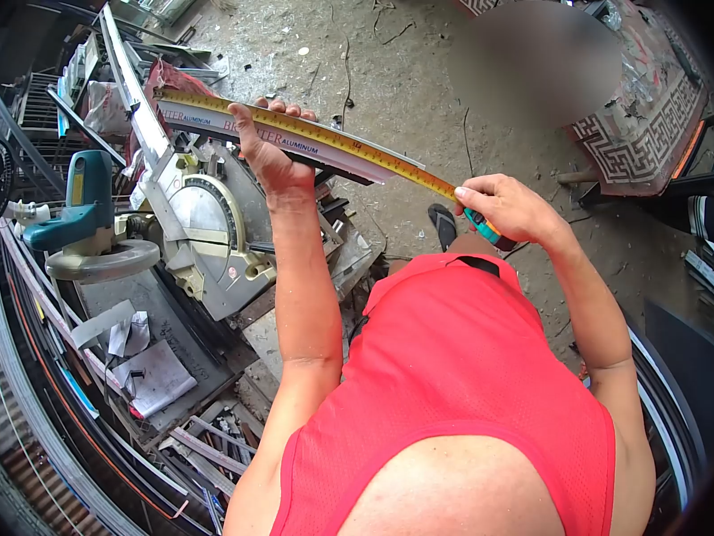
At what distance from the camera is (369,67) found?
3.770 ft

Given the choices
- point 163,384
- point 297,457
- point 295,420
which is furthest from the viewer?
point 163,384

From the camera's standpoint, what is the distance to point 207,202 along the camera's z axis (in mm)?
583

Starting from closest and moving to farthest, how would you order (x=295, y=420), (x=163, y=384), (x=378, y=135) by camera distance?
(x=295, y=420), (x=163, y=384), (x=378, y=135)

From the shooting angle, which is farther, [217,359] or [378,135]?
[378,135]

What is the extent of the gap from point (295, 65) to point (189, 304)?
1.382 meters

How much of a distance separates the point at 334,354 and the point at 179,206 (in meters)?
0.578

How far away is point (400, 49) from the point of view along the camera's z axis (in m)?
1.082

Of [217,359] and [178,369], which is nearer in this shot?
[178,369]

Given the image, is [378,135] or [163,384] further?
[378,135]

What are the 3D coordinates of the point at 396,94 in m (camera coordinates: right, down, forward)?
(0.210, -0.865, 1.162)

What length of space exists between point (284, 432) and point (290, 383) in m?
0.074

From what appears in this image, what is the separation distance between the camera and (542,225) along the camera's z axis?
235mm

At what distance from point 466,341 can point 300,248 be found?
0.216 meters

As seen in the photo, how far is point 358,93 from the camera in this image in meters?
1.202

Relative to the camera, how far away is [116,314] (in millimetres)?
493

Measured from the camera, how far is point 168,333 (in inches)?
25.76

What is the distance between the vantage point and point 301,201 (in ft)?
1.054

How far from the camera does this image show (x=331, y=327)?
35.1cm

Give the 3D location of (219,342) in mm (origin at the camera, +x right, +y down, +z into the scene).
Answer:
(-397, 220, 702)

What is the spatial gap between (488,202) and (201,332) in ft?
2.573

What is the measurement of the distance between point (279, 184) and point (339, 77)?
4.234ft

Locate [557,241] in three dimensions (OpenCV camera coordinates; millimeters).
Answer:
(211, -28, 227)
